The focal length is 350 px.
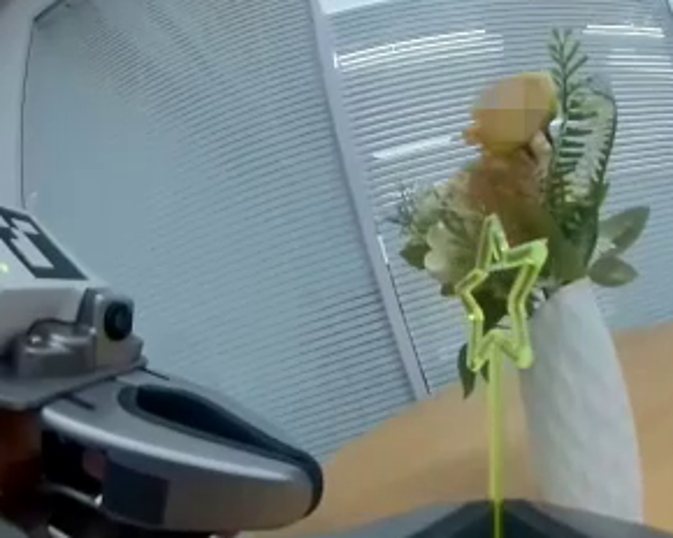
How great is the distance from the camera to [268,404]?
933 mm

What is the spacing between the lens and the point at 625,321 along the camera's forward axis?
73.9cm

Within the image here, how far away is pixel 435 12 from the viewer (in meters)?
0.87

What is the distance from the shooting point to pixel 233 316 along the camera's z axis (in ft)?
3.14

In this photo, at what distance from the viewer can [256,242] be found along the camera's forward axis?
94.7 centimetres

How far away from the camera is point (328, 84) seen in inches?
36.00

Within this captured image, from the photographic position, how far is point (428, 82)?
0.86 meters

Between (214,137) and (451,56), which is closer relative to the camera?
(451,56)

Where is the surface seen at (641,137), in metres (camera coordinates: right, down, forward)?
(0.814, -0.430, 0.733)

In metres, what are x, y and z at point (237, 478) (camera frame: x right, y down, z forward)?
(-0.040, 0.072, 0.120)

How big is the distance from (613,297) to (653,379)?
18.28 inches

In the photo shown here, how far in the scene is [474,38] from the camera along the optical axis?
842mm

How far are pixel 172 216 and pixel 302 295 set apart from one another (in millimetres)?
419

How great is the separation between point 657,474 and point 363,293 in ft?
2.41

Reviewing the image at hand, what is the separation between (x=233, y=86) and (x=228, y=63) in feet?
0.26

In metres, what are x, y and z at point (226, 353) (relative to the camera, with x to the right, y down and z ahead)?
(-0.295, 0.211, 0.960)

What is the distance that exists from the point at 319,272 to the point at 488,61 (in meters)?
0.71

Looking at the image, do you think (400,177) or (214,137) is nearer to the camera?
(400,177)

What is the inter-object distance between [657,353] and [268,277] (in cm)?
90.2

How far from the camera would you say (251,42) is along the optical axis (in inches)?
38.21
